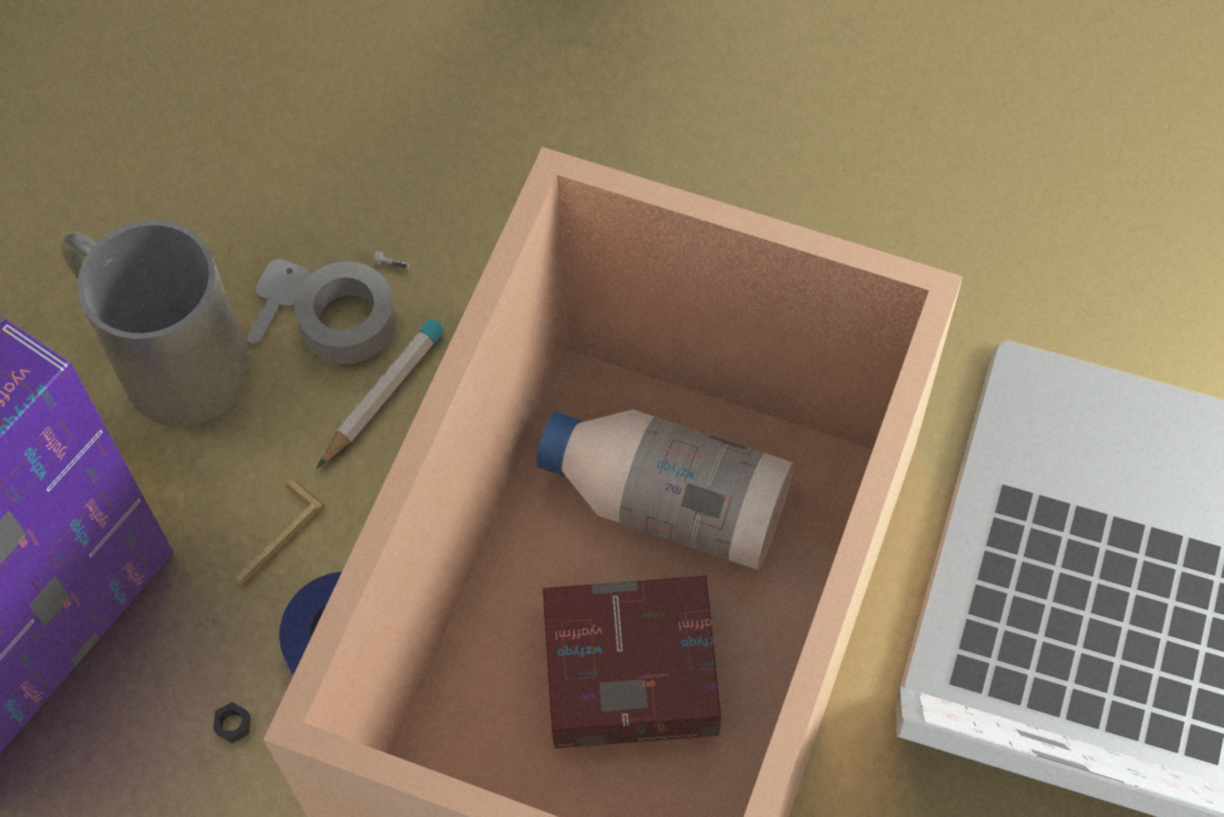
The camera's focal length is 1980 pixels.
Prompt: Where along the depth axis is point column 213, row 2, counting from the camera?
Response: 116.4 centimetres

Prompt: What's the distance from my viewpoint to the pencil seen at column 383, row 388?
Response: 103.5 centimetres

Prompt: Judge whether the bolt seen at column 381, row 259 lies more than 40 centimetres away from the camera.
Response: Yes

